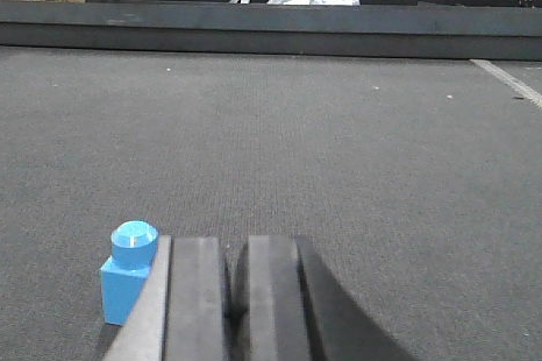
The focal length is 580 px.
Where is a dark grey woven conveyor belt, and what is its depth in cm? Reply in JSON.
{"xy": [384, 155], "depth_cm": 57.0}
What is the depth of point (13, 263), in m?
0.40
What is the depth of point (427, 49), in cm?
91.5
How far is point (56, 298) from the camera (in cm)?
36.0
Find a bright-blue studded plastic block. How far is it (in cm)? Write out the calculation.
Location: (128, 271)
Endpoints: (107, 323), (141, 221)
Apparent span = sqrt((141 - 107)**2 + (323 - 221)**2) = 108 px
Physical span ~ 6.2 cm
Depth = focal length * physical span / apparent span = 580 * 6.2 / 108 = 33.3 cm
